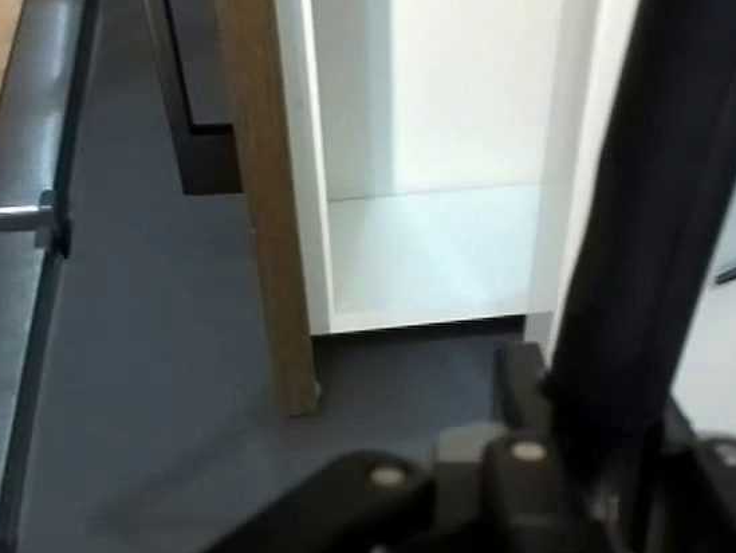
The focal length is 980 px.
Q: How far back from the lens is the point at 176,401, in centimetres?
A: 51.2 cm.
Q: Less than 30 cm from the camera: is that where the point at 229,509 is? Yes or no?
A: No
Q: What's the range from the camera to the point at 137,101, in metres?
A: About 0.714 m from the camera.
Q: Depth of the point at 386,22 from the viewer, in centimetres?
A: The point at 386,22 sits about 45.4 cm away.
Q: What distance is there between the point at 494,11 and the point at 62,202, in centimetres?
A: Approximately 32.3 cm.
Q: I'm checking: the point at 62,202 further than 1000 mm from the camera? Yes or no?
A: No
